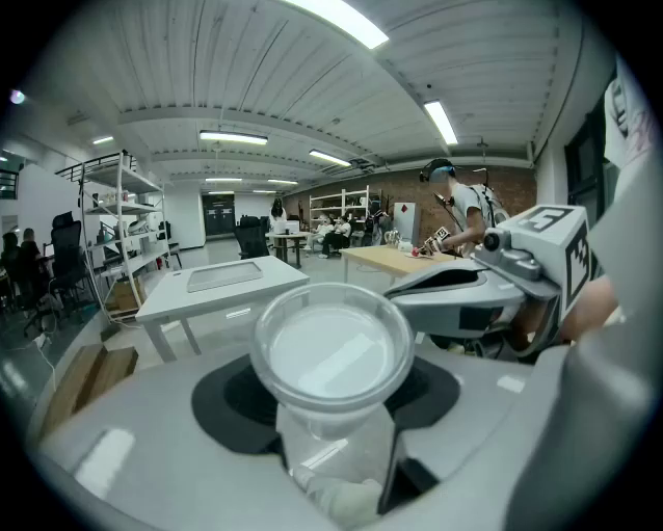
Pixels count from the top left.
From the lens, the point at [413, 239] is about 2.6 metres away.
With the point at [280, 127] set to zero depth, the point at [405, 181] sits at 1.2 metres.
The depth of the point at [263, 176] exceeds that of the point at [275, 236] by 2.1 metres.
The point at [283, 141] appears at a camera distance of 2.3 metres.
